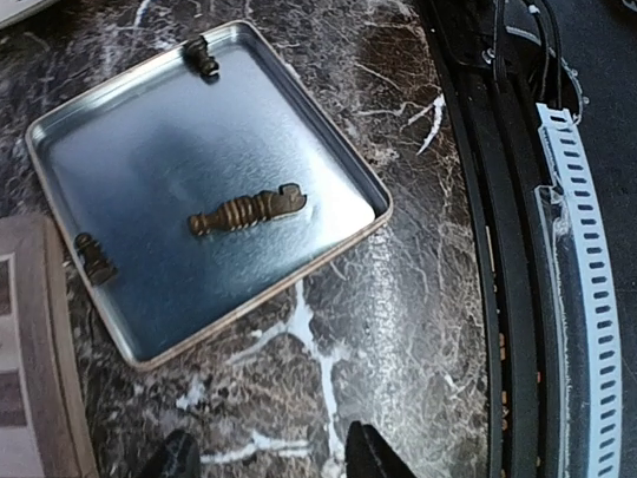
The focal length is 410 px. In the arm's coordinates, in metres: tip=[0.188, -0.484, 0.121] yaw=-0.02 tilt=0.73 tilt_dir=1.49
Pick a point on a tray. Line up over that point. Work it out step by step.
Tray: at (133, 149)
Going straight down, the gripper lands at: (260, 402)
Offset right in the picture: about -0.077 m
Offset up in the picture: about 0.144 m
Picture right, in the arm's axes = (cos(yaw), sin(yaw)) = (cos(-0.02), sin(-0.02)) = (1.000, -0.020)
Picture up, in the arm's axes = (-sin(yaw), cos(yaw)) = (0.020, 1.000)
Move = offset right * picture right + offset up * picture up = -0.077 * (1.000, -0.020) + 0.144 * (0.020, 1.000) = (-0.074, 0.146) m
Target = tip + move = (0.188, -0.484) + (-0.074, 0.146) = (0.114, -0.338) m
Length of the move = sqrt((-0.074)^2 + 0.146^2) = 0.164 m
Lined up before the move (within 0.02 m)? 0.164 >= 0.02, so no
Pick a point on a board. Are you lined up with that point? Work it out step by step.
Board: at (34, 349)
Going straight down, the gripper lands at: (260, 402)
Offset right in the picture: about -0.115 m
Offset up in the picture: about 0.022 m
Picture right, in the arm's axes = (cos(yaw), sin(yaw)) = (cos(-0.02), sin(-0.02)) = (1.000, -0.020)
Picture up, in the arm's axes = (-sin(yaw), cos(yaw)) = (0.020, 1.000)
Move = offset right * picture right + offset up * picture up = -0.115 * (1.000, -0.020) + 0.022 * (0.020, 1.000) = (-0.115, 0.024) m
Target = tip + move = (0.188, -0.484) + (-0.115, 0.024) = (0.073, -0.460) m
Length of the move = sqrt((-0.115)^2 + 0.024^2) = 0.117 m
Lined up (within 0.02 m)? 0.117 >= 0.02, so no
